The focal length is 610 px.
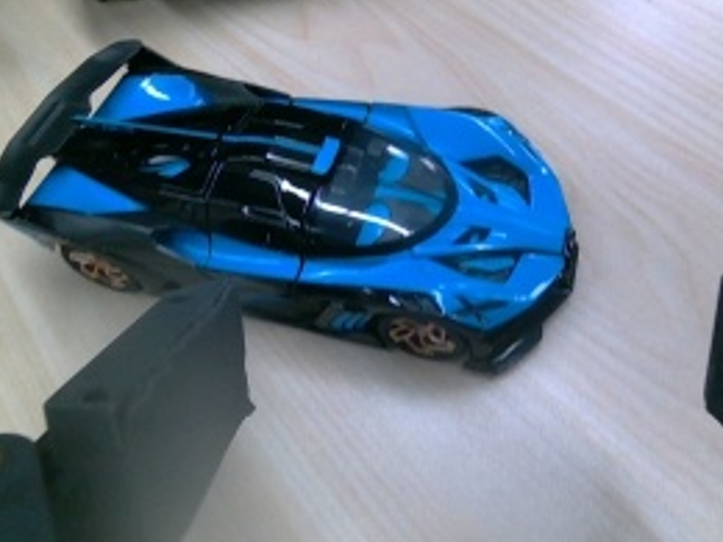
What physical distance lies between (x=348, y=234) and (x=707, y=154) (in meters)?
0.115

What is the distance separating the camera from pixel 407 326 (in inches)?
5.55

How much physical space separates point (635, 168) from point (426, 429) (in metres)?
0.102

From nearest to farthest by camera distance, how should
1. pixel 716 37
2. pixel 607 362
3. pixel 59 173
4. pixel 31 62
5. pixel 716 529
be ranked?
1. pixel 716 529
2. pixel 607 362
3. pixel 59 173
4. pixel 716 37
5. pixel 31 62

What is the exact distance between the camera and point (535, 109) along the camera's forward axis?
196mm

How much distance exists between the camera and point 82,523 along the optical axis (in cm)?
6.8

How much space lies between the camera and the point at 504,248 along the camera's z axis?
0.470 ft

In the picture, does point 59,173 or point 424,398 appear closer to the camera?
point 424,398

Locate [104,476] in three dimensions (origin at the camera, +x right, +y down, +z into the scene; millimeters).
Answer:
(-27, 22, 66)

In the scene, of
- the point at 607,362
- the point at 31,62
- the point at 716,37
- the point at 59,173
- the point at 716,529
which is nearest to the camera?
the point at 716,529

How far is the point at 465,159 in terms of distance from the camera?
0.158 m

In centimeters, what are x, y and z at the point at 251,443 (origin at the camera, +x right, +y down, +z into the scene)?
(-2.6, 4.1, 14.8)

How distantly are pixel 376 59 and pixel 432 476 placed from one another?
15.1cm

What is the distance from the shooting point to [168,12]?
0.258 metres

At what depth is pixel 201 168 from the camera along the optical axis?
15.7 cm

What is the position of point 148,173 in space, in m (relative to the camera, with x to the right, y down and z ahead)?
(-0.055, -0.025, 0.163)

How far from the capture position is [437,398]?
0.481 ft

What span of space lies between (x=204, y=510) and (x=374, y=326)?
5.6cm

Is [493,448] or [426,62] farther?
[426,62]

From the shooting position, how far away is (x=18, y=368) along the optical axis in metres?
0.171

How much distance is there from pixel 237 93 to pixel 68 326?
0.081 meters

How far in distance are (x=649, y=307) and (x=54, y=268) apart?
0.559 ft

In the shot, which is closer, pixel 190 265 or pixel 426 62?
pixel 190 265
